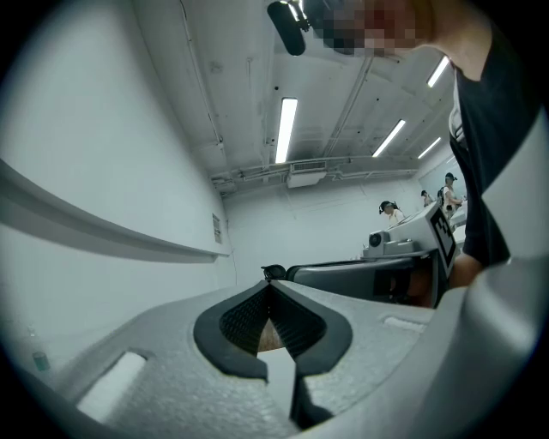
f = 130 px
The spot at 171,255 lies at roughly 113.9cm from the camera.
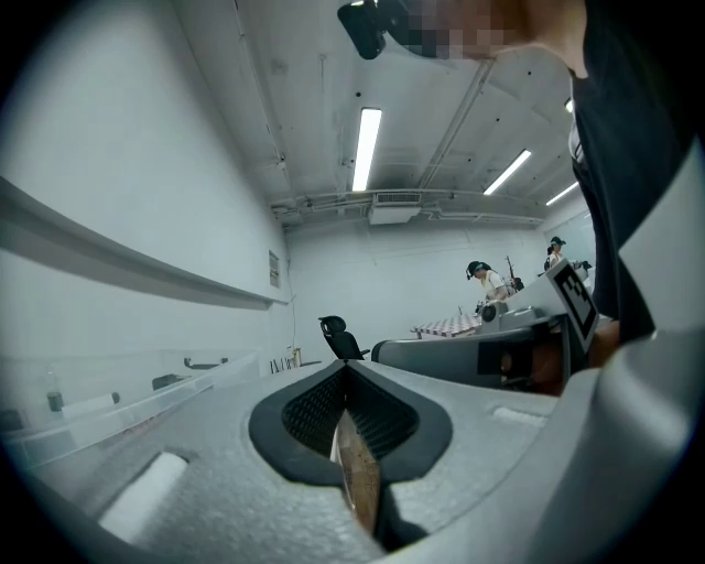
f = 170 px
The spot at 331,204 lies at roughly 298.4cm from the camera.
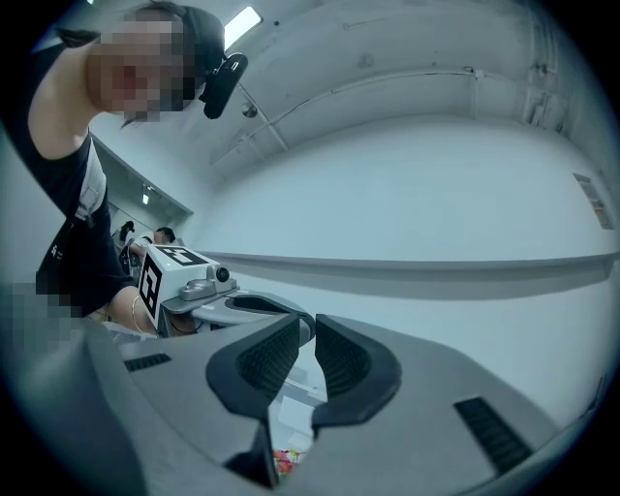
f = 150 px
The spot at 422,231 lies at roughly 63.4cm from the camera.
